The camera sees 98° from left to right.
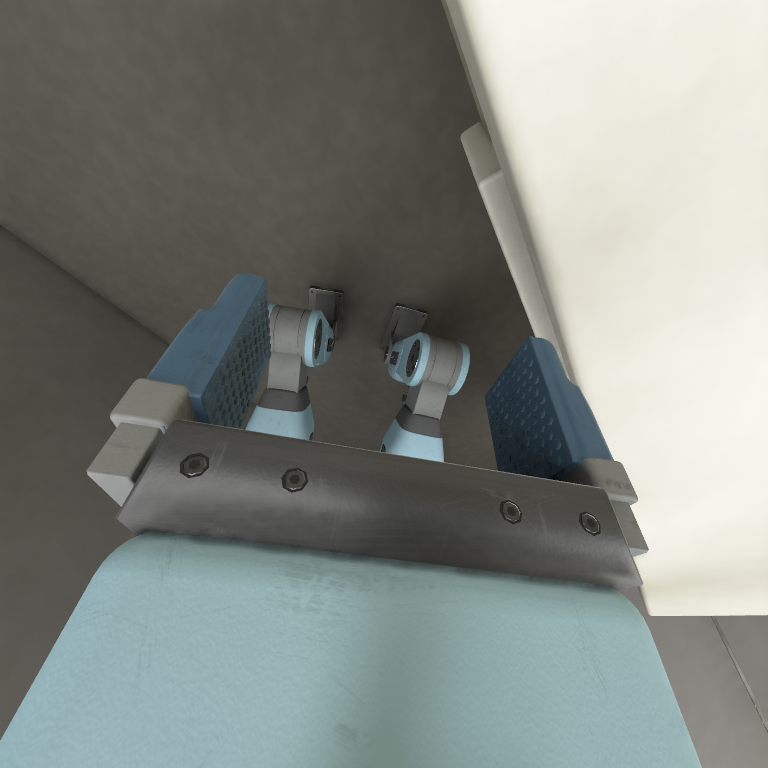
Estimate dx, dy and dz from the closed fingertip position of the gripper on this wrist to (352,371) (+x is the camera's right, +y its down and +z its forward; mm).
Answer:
(-145, -41, 1357)

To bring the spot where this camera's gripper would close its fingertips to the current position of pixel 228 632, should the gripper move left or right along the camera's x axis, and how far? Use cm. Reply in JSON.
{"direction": "left", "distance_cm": 2.4}

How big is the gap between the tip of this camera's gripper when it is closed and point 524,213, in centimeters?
9.9

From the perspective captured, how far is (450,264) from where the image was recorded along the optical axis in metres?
1.076

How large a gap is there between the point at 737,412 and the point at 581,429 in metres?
0.263

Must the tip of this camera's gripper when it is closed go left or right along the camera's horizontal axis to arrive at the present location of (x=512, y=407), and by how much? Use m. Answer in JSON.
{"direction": "right", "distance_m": 0.045}

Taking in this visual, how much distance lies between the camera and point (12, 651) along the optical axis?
0.819m

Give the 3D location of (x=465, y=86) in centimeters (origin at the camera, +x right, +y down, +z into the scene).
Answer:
(18.6, -67.8, 75.1)

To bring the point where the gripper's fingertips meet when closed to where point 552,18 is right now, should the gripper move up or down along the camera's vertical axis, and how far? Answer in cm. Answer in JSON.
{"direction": "up", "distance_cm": 10.5}

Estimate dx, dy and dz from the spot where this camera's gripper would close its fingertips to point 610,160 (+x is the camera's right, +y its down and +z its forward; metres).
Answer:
(0.091, -0.077, 0.006)

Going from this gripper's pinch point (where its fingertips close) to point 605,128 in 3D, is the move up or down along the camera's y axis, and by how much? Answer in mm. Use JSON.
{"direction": "up", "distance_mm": 85}

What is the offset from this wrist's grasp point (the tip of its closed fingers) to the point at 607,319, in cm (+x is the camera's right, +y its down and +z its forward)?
(12.9, -2.3, 6.4)

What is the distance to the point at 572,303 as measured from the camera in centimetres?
18.8

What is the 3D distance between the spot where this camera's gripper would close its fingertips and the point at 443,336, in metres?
1.209

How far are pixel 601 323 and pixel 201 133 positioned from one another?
3.526 ft

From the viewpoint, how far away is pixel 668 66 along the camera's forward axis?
0.377ft

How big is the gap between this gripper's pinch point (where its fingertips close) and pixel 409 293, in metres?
1.084

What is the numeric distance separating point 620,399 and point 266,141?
3.294ft

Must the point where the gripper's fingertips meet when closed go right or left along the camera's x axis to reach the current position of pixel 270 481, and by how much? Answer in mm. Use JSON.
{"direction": "left", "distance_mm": 24}

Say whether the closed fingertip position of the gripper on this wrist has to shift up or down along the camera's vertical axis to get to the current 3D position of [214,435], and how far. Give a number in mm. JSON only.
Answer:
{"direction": "down", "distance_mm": 25}
